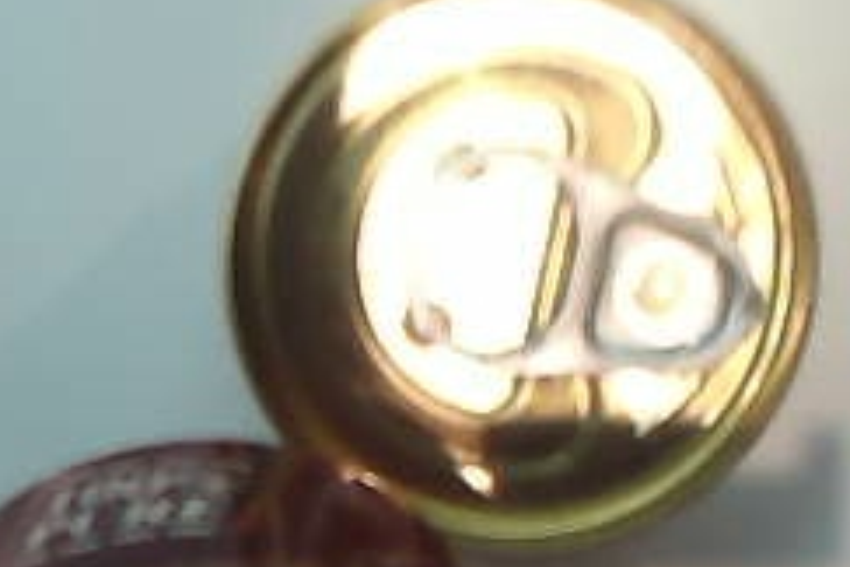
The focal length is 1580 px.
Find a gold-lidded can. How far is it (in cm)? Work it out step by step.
Location: (526, 222)
Endpoints: (281, 102), (777, 397)
Span in pixels = √((777 − 281)² + (397 − 102)²) = 577 px
Physical span ≈ 5.4 cm
Depth = focal length × physical span / span in pixels = 1580 × 5.4 / 577 = 14.8 cm
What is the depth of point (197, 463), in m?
0.127
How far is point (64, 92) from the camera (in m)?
0.213
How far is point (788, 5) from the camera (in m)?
0.215
